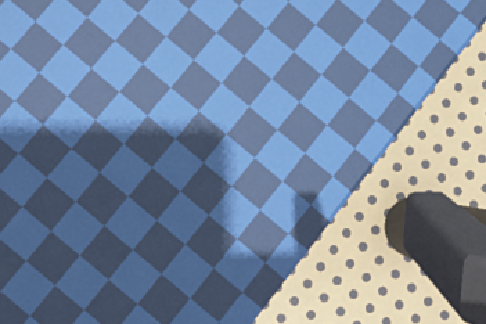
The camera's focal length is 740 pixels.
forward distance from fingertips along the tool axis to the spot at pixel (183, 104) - 4.4 inches
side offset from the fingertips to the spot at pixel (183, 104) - right by 0.6 inches
